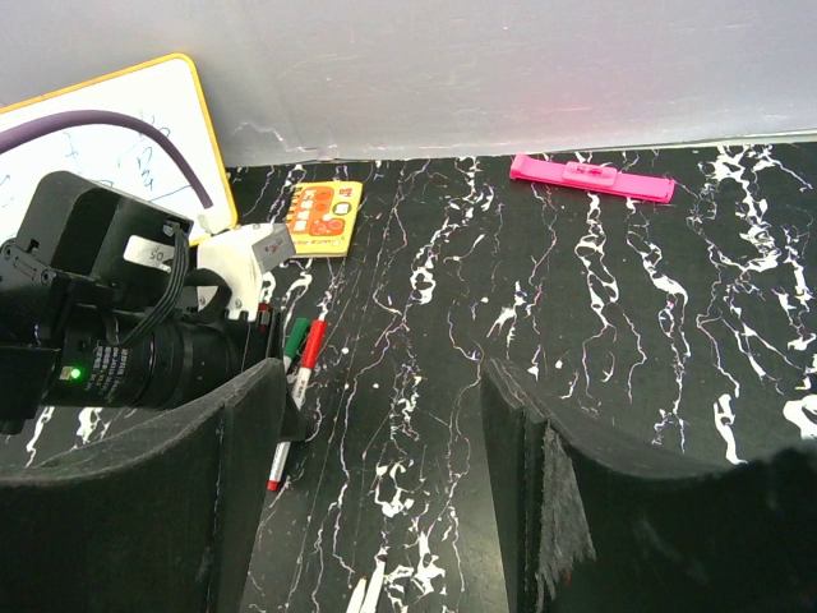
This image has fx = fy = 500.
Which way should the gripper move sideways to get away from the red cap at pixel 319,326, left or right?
right
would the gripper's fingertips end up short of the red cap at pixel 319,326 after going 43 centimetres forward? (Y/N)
N
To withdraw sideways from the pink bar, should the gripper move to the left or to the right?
left
